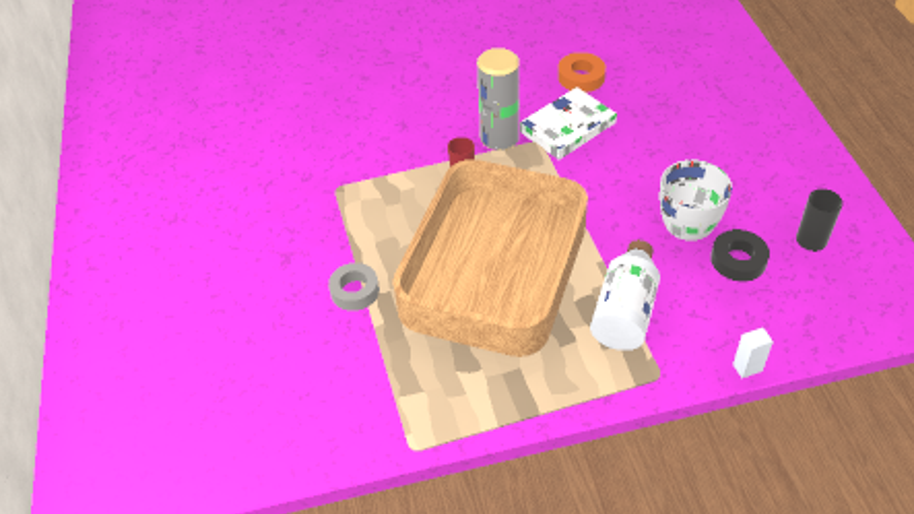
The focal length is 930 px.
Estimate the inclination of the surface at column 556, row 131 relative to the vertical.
Roughly 89°.
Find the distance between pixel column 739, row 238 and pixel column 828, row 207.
Roughly 4.5 inches.
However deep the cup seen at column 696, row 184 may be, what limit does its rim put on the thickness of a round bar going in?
Roughly 3.2 inches.
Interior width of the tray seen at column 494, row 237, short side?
Roughly 6.5 inches.
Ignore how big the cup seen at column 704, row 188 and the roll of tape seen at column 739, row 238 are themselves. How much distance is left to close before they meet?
Roughly 0.5 inches.
